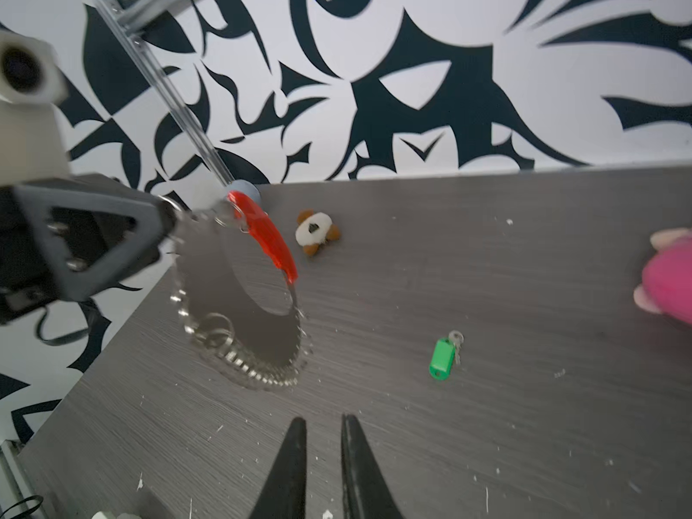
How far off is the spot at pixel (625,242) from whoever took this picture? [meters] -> 0.375 meters
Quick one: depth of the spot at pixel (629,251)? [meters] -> 0.367 meters
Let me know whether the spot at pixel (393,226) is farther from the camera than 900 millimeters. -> nope
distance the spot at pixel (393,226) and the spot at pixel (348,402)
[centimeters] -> 28.8 centimeters
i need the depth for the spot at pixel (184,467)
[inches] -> 14.7 inches
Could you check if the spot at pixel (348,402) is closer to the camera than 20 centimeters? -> nope
